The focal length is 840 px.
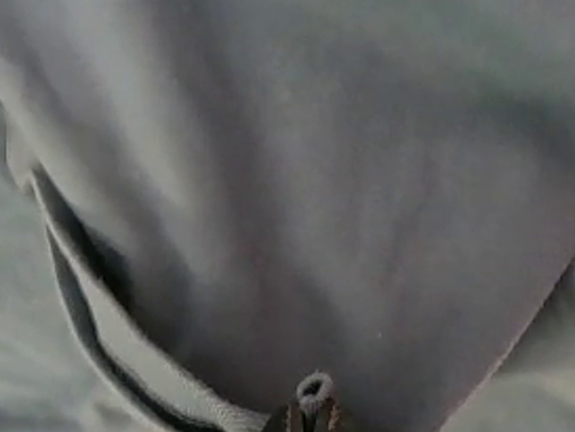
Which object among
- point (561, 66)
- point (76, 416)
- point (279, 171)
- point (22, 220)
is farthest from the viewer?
point (76, 416)

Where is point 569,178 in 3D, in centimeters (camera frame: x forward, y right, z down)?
(17.8, 6.1, -0.8)

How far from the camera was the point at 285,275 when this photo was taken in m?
0.196

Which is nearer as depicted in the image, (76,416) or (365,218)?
(365,218)

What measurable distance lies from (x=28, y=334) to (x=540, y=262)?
0.638 ft

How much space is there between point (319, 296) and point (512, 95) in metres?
0.062

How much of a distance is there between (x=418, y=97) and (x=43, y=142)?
0.088 metres

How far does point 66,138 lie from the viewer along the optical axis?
7.93 inches

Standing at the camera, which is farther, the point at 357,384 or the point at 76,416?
the point at 76,416

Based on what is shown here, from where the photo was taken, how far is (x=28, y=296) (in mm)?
291

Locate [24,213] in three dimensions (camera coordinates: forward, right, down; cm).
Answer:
(27.1, -8.3, 0.0)

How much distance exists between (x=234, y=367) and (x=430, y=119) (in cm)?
7.4

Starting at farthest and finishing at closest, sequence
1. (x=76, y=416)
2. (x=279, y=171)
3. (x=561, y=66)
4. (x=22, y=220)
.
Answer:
(x=76, y=416) > (x=22, y=220) > (x=279, y=171) > (x=561, y=66)

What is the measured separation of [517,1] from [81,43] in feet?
0.321

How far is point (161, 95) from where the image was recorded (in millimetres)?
193

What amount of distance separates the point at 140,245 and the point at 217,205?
22mm

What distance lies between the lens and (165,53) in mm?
192

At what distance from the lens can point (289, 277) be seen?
0.643ft

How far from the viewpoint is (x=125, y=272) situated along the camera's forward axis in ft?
0.673

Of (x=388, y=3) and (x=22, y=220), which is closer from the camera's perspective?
(x=388, y=3)

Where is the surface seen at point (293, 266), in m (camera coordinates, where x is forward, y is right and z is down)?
(0.196, 0.002, 0.012)

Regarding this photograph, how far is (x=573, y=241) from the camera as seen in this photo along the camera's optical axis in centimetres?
18.0

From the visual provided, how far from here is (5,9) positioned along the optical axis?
0.671 ft
